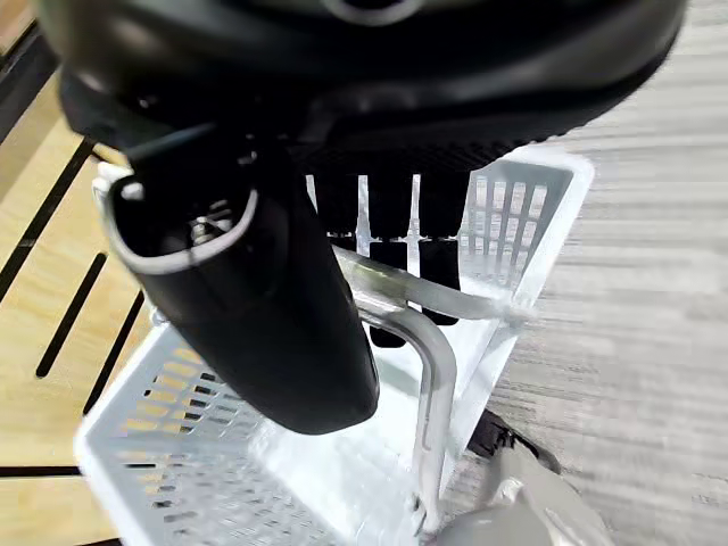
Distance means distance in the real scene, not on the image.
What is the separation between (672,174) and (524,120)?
83.1 centimetres

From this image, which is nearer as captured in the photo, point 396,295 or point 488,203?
point 396,295

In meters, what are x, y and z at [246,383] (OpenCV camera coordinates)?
(-0.024, 0.021, 0.072)

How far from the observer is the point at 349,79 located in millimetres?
46

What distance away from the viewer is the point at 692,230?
592 millimetres

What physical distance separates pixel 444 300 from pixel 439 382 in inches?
1.05

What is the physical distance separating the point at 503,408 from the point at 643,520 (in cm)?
22.1

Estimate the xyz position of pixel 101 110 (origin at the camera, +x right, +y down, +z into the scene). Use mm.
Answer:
(-38, -25, 50)

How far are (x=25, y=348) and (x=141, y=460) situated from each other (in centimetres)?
27.7

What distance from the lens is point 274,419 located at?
84mm

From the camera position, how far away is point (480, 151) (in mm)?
68

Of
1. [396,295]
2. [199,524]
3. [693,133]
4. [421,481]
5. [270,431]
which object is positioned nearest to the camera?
[396,295]

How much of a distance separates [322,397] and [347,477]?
1.238ft

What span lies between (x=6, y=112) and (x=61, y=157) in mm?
75

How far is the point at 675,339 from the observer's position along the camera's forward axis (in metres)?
0.539

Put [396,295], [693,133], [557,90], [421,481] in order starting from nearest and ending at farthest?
[557,90] → [396,295] → [421,481] → [693,133]

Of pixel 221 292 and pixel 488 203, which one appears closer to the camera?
pixel 221 292

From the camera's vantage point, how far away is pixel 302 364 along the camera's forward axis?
0.231 ft

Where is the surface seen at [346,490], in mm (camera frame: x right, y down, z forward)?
(-19, 237, 393)

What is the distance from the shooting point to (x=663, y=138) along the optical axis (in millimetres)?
679

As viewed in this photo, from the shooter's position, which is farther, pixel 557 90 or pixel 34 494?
pixel 34 494

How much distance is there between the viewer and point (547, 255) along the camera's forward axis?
0.241 m

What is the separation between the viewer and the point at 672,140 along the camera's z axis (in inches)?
26.34
